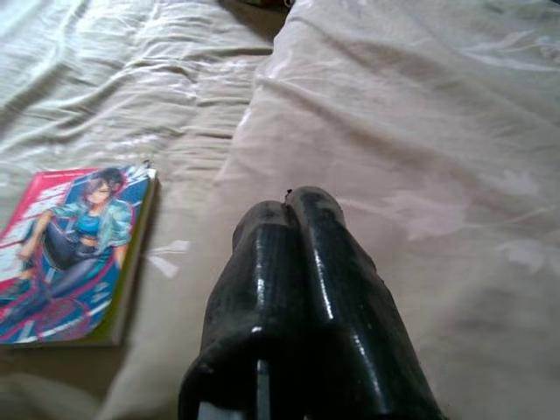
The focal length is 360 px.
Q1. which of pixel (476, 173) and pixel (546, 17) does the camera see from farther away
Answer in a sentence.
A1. Pixel (546, 17) is the more distant one.

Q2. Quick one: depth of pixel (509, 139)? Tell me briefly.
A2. 269 mm.

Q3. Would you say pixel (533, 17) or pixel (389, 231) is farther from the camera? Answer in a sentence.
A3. Pixel (533, 17) is further.

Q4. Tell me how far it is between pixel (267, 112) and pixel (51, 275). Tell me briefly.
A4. Just about 252 mm.

